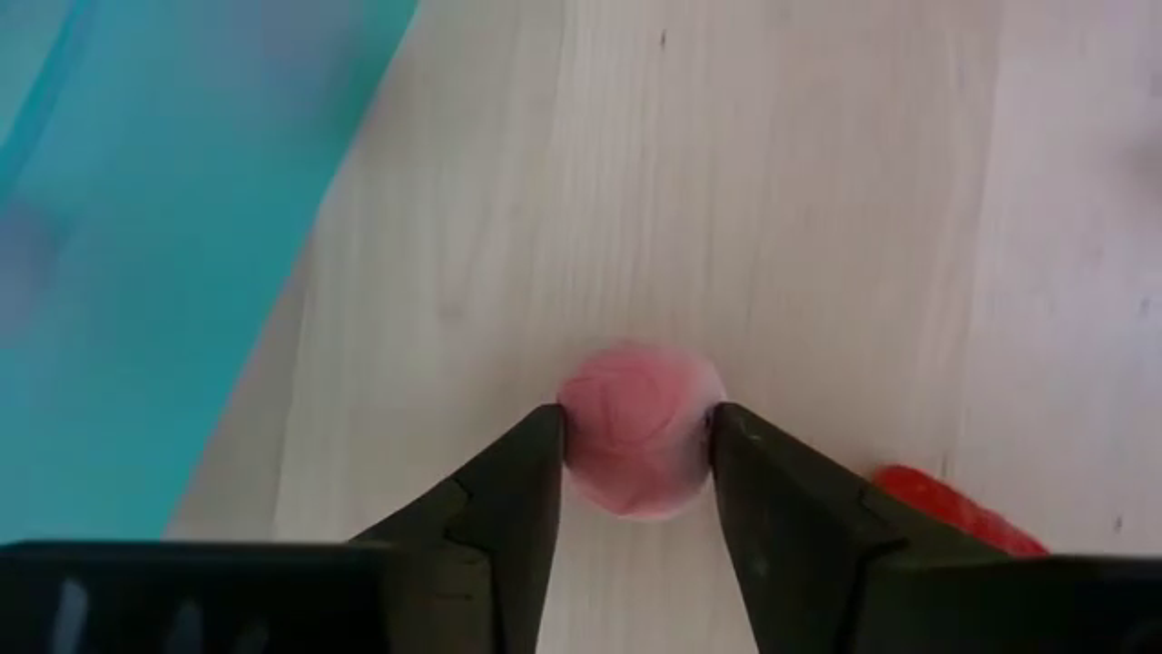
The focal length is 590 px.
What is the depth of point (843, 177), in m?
0.112
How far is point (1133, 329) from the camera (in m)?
0.113
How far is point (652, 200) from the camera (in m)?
0.112
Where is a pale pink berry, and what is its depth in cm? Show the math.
Location: (632, 431)
Edge pixels: (613, 513), (653, 346)
Apparent size = √((653 − 613)² + (513 − 346)²) = 172 px
Real size ≈ 3.2 cm
Distance from the camera = focal length × real size / apparent size = 590 × 3.2 / 172 = 11.0 cm
